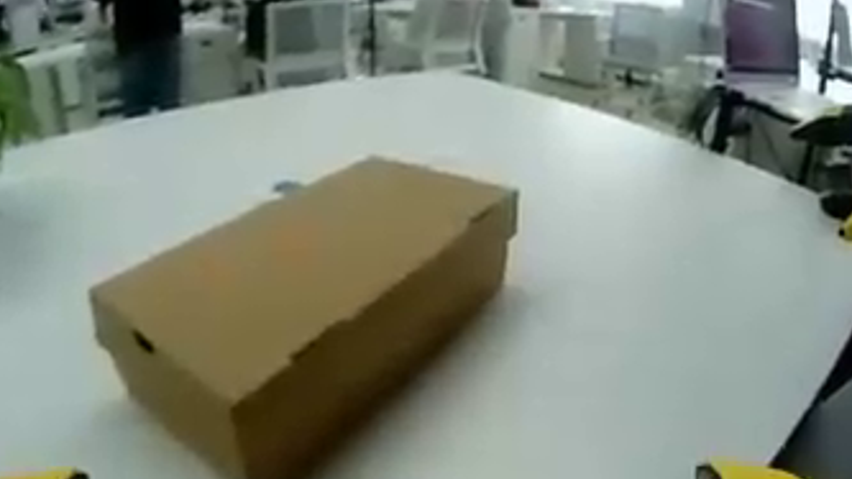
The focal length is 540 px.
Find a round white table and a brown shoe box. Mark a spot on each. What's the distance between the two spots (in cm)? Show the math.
Round white table: at (579, 395), depth ~ 35.2 cm
Brown shoe box: at (303, 308), depth ~ 29.7 cm
Offset in the image plane ~ 19.4 cm
Depth offset = 35.2 - 29.7 = 5.5 cm
Total distance = sqrt(offset in the image plane**2 + depth offset**2) = sqrt(19.4**2 + 5.5**2) = 20.2 cm
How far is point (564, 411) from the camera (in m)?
0.340
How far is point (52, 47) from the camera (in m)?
4.213
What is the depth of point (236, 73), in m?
3.068
